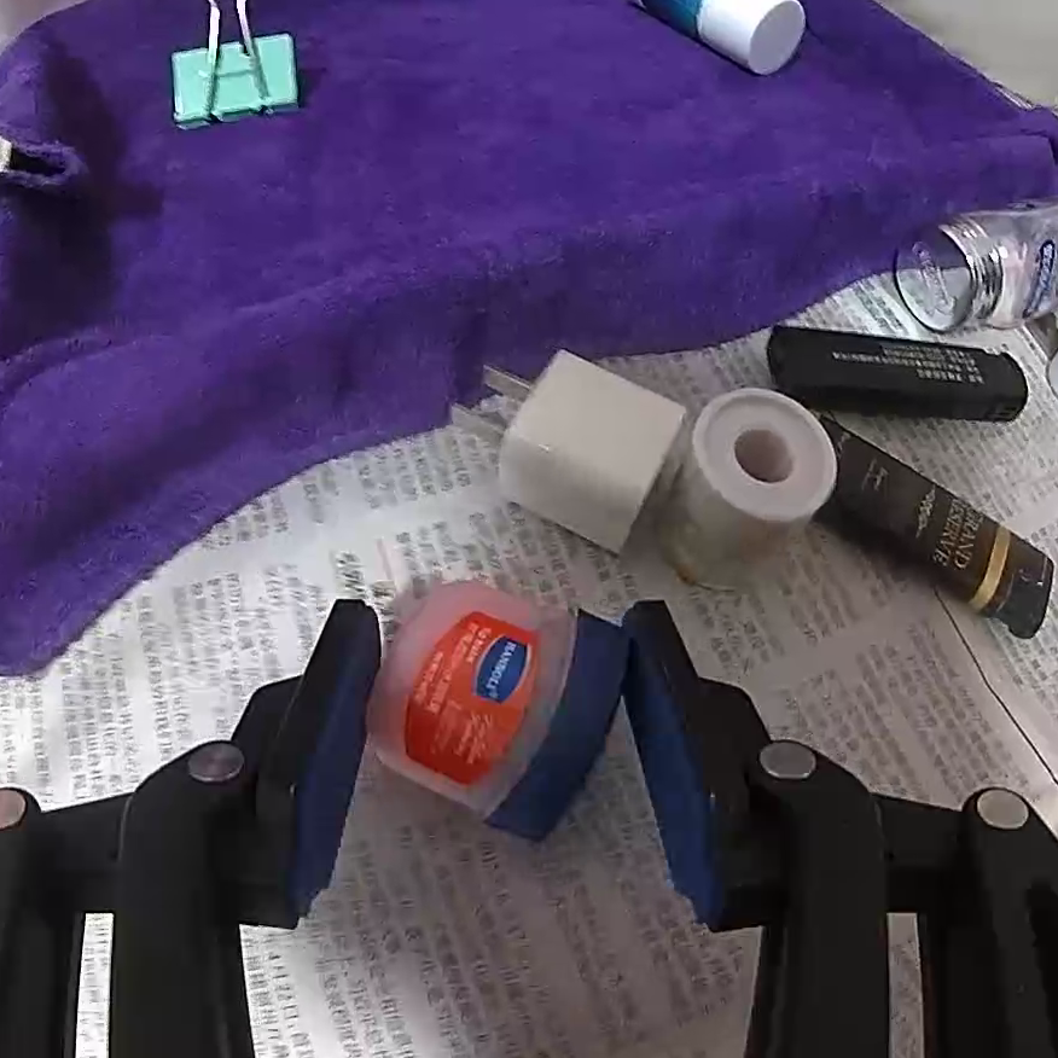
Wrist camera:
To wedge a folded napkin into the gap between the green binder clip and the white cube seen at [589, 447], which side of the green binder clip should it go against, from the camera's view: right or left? right
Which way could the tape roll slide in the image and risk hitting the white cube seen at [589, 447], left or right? left
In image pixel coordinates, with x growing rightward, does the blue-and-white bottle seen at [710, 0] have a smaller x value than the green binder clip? no
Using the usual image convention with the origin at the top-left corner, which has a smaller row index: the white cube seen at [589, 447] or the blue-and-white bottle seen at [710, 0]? the blue-and-white bottle
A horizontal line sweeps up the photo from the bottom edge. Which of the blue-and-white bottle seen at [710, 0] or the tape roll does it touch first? the tape roll
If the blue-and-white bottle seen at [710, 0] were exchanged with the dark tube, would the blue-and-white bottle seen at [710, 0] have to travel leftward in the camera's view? no
